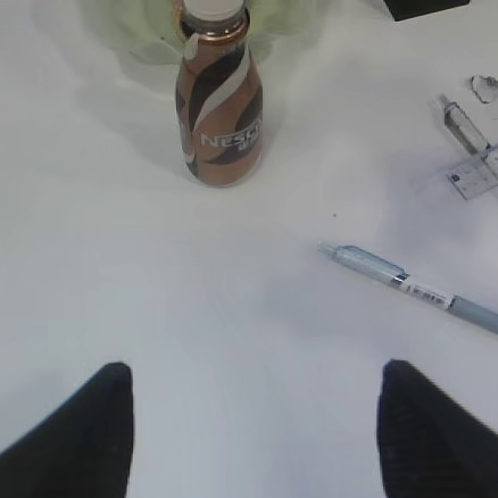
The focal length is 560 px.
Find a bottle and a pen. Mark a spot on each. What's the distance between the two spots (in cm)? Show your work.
Bottle: pixel (217, 84), depth ≈ 32.0 cm
Pen: pixel (354, 258), depth ≈ 38.4 cm
Gap across the image ≈ 13.5 cm
Depth gap = 38.4 - 32.0 = 6.4 cm
Total distance = √(gap across the image² + depth gap²) = √(13.5² + 6.4²) = 14.9 cm
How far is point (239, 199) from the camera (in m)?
0.410
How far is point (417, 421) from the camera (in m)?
0.095
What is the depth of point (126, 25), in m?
0.469
